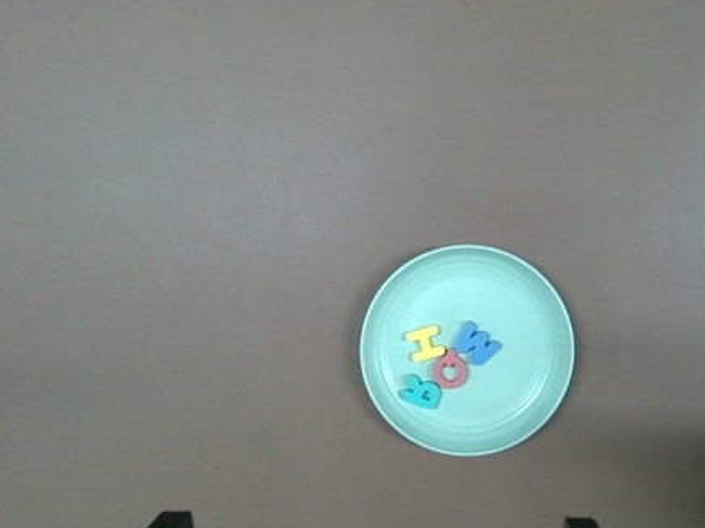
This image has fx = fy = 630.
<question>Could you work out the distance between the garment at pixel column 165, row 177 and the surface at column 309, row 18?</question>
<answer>Not visible.</answer>
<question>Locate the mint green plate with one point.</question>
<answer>column 537, row 389</answer>
